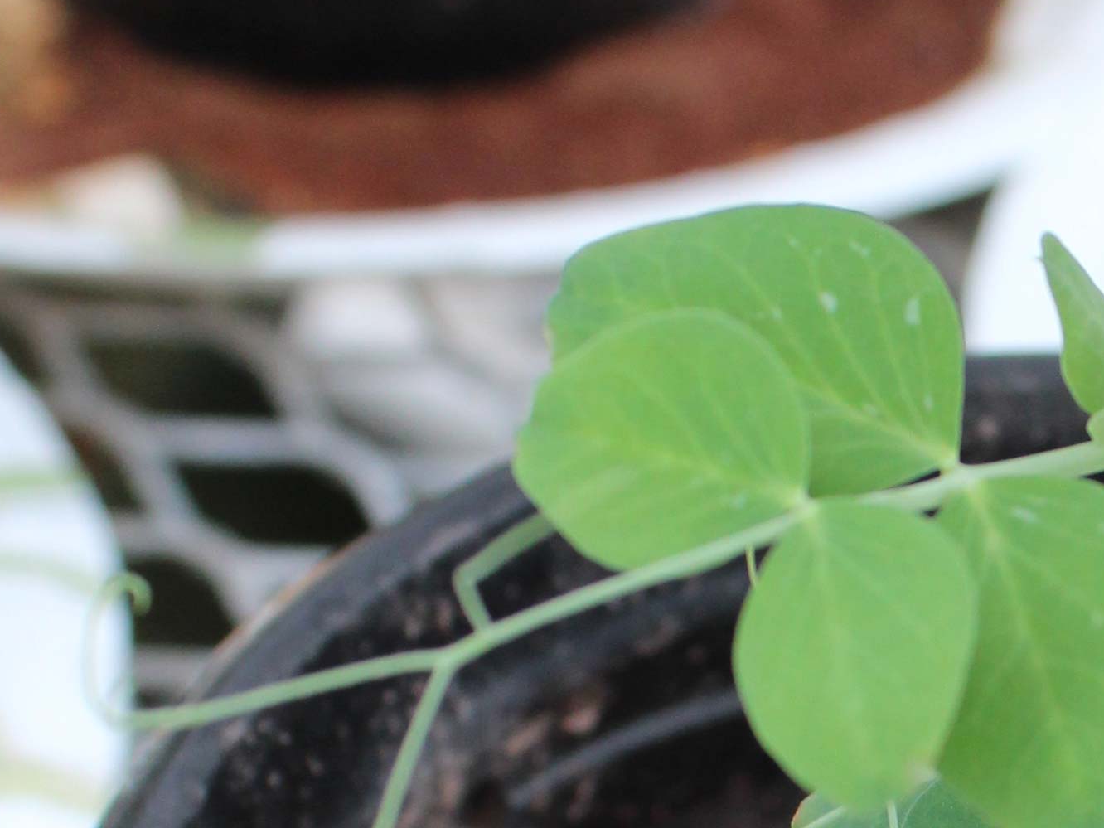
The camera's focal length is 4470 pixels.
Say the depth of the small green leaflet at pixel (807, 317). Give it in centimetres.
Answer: 28.5
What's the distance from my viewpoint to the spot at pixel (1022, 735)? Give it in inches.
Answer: 10.9
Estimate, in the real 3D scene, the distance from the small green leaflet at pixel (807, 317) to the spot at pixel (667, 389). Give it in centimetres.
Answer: 1.4
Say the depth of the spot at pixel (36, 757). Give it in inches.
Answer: 18.0
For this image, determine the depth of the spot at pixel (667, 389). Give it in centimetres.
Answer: 27.6
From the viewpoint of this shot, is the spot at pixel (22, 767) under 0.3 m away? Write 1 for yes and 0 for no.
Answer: 0
